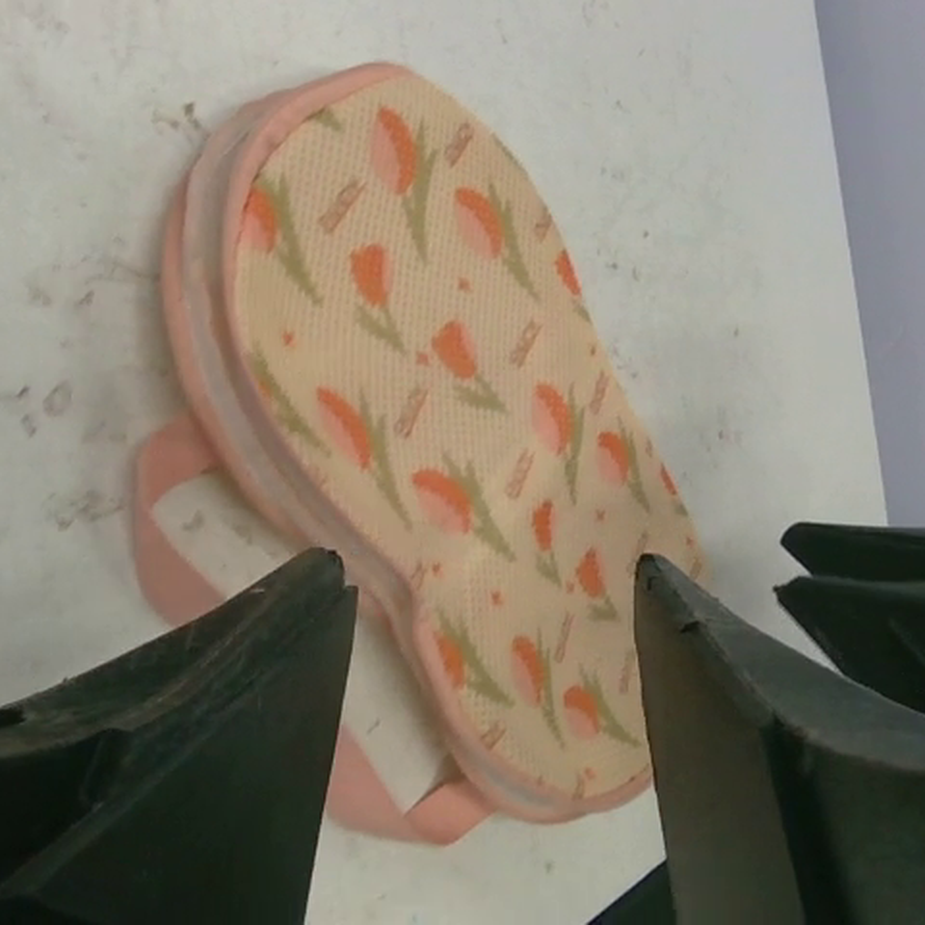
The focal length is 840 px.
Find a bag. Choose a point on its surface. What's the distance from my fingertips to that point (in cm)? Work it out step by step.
Where the fingertips would meet: pixel (487, 567), depth ≈ 14.9 cm
Bag: pixel (415, 422), depth ≈ 30.4 cm
Forward = object depth - fingertip depth = 30.4 - 14.9 = 15.5 cm
Right of the fingertips ≈ -3.1 cm
Down from the fingertips ≈ -3.5 cm
Distance = sqrt(forward^2 + right^2 + down^2) = sqrt(15.5^2 + (-3.1)^2 + (-3.5)^2) = 16.2 cm
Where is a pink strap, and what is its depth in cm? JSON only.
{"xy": [176, 457], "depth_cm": 26.8}
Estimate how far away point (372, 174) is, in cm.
29.1
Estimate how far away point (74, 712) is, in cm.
7.5
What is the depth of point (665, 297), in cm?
48.7
